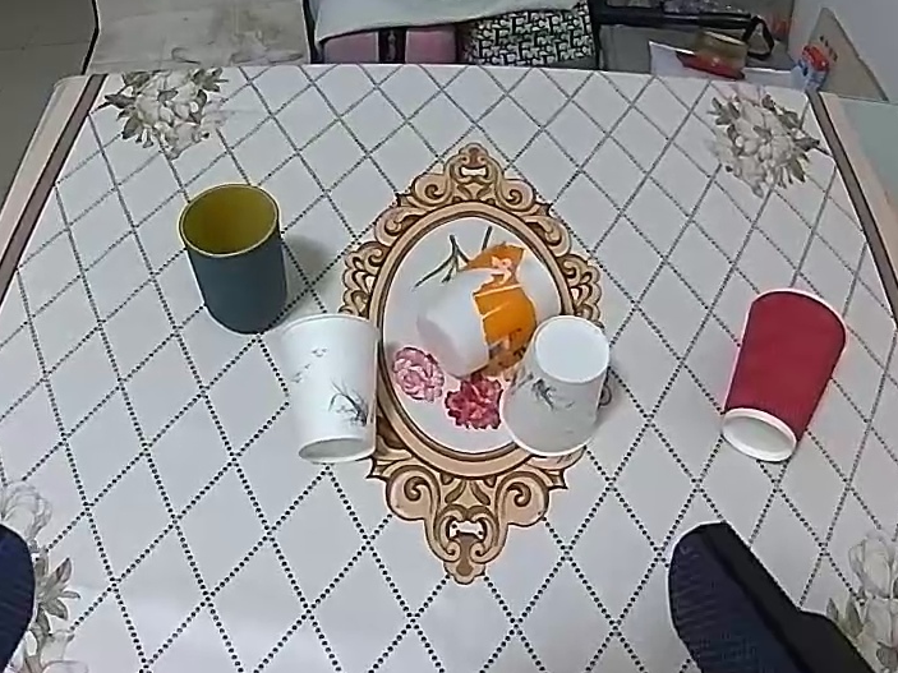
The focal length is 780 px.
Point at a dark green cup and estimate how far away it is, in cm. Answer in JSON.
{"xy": [231, 258], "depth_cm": 54.3}
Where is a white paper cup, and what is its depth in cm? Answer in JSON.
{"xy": [334, 388], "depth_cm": 52.5}
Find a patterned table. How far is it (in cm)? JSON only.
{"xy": [293, 660], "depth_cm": 46.9}
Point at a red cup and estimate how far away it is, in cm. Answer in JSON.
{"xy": [784, 376], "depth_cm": 50.6}
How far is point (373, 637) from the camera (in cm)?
47.7
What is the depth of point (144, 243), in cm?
68.7
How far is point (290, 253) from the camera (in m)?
0.672
